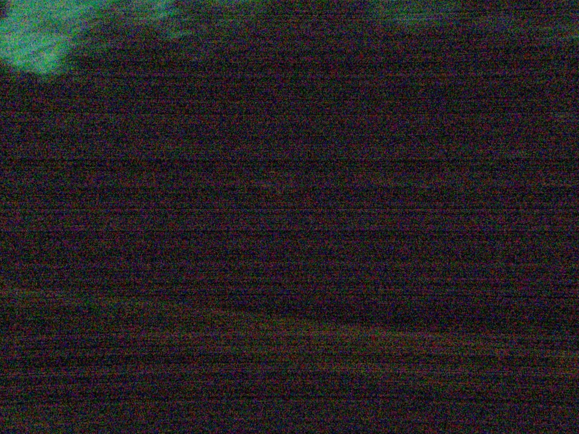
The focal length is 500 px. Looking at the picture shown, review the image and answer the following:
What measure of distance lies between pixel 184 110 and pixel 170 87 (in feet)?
1.42

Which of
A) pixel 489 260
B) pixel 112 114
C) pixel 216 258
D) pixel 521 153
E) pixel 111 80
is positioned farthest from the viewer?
pixel 112 114

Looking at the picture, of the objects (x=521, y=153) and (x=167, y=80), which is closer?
(x=521, y=153)

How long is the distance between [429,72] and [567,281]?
2468 millimetres

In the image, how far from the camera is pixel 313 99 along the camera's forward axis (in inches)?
231

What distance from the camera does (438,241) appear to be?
196 inches

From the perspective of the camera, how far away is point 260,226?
6.23 metres

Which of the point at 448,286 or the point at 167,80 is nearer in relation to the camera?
the point at 448,286

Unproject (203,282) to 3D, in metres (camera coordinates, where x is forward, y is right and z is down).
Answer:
(7.08, -1.21, 0.89)

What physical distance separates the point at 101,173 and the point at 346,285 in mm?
4631

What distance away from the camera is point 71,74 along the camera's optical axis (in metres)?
7.36

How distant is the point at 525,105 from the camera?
5008 mm

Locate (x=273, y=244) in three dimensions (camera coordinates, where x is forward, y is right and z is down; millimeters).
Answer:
(6066, -193, 310)

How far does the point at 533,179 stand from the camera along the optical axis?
16.6 feet

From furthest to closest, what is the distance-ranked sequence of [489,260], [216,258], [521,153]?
[216,258], [489,260], [521,153]

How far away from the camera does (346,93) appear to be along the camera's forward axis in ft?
16.9

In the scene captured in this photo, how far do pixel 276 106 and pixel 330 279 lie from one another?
1.96 meters

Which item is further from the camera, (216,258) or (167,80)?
(167,80)

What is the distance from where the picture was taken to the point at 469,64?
4.27 m

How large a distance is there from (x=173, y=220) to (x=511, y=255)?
4.12 metres

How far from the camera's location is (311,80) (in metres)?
5.66

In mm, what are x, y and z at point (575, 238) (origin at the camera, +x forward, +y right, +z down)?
(4603, 2648, 192)

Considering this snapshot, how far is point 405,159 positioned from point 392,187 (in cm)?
33
